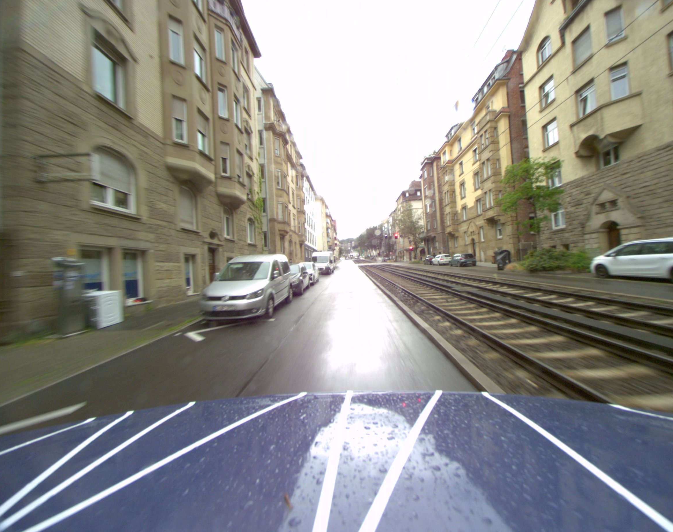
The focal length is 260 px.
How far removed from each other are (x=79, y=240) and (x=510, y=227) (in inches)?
1184

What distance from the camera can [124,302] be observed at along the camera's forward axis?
8.54 m

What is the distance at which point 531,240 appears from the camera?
81.0 feet

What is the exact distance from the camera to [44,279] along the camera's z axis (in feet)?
20.6

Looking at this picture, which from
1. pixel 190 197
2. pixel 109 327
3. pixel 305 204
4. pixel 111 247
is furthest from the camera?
pixel 305 204

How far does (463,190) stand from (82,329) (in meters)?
39.6

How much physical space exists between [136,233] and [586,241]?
24580 millimetres

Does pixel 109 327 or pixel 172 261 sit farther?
pixel 172 261

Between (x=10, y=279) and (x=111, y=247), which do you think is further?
(x=111, y=247)

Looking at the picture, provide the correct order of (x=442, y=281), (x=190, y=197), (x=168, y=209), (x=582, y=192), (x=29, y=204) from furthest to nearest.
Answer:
(x=582, y=192), (x=442, y=281), (x=190, y=197), (x=168, y=209), (x=29, y=204)

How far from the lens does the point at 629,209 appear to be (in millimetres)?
13894

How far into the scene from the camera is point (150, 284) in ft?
30.7

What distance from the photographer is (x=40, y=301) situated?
20.2 ft

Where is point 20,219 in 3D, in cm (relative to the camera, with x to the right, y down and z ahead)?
(-664, -99, 592)

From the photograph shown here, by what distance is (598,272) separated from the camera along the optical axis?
37.4 ft

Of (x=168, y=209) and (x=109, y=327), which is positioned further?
(x=168, y=209)

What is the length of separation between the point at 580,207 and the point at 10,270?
1045 inches

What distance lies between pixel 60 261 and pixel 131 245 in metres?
2.15

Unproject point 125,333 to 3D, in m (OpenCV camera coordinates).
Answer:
(-5.16, 1.65, 6.81)

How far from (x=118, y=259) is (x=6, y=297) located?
2.55 m

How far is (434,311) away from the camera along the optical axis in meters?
7.23

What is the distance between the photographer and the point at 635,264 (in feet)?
32.1

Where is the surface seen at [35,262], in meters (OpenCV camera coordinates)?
(-6.54, -0.08, 6.13)
